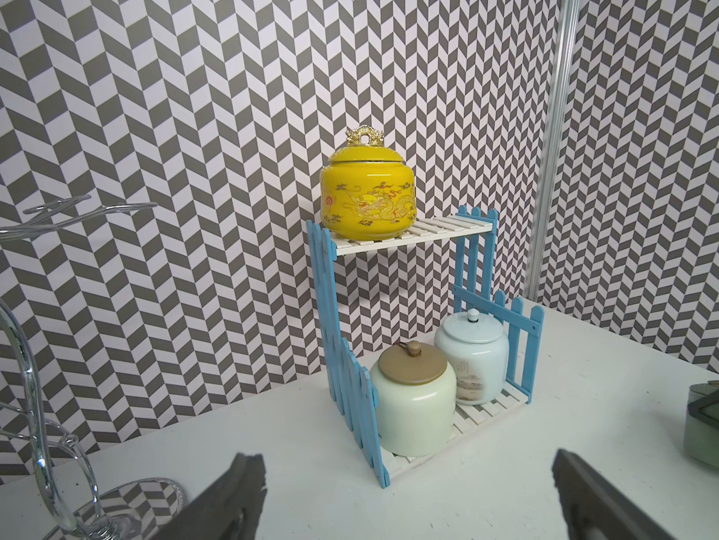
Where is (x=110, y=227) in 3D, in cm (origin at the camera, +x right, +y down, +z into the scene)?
(-33.5, -5.1, 45.8)

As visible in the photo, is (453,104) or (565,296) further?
(565,296)

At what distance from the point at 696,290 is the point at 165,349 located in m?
1.031

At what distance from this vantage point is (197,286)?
515 mm

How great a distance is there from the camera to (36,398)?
11.57 inches

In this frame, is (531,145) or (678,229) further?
(531,145)

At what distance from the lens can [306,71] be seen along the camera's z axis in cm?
51.2

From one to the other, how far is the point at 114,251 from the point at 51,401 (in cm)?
21.8

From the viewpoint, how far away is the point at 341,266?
606mm

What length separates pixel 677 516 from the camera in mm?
295

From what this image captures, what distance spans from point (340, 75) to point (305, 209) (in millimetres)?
219

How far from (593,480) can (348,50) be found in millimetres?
610

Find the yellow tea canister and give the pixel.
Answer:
(368,200)

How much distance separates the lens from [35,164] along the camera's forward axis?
0.418 m

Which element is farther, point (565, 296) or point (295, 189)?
point (565, 296)

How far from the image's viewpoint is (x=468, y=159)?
2.297 feet

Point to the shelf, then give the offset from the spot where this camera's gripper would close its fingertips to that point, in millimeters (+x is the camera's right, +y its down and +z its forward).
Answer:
[445,226], offset (133, -122, 395)

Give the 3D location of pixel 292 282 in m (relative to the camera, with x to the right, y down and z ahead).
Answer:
(-0.120, 0.026, 0.580)

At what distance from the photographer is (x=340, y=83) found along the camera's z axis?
0.538 m
